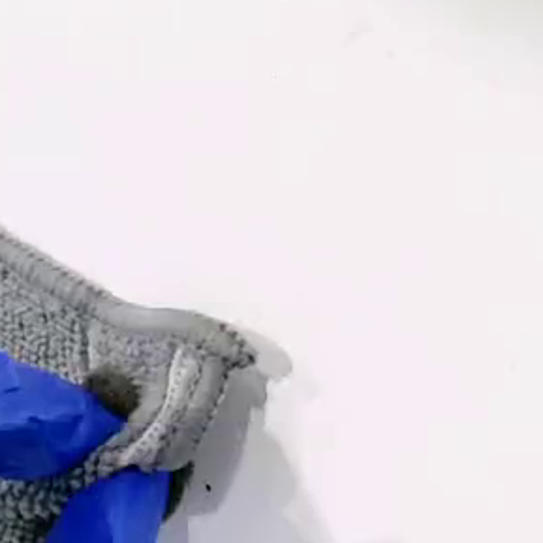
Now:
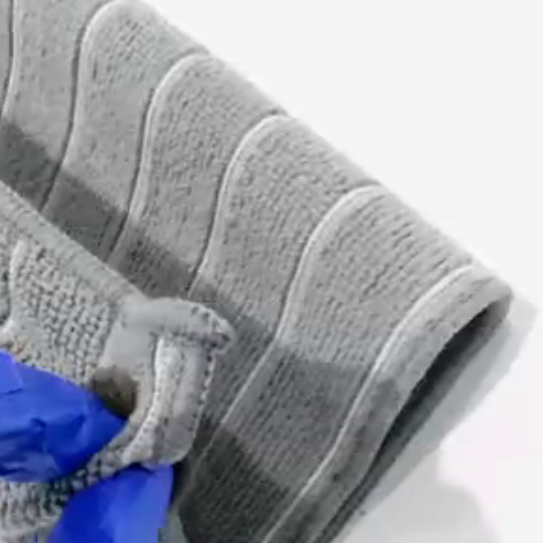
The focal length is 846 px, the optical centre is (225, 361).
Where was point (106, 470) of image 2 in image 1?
moved
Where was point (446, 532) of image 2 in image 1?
out of view
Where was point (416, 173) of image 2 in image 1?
out of view
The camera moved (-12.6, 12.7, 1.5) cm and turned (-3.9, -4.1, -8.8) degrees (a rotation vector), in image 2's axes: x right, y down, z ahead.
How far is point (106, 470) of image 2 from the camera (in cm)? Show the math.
Same point in image 1: it moved, so can't triangulate
Depth by eye ≈ 12.5 cm
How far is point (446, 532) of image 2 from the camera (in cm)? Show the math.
Same point in image 1: out of view, so can't triangulate
Depth by eye ≈ 17.1 cm
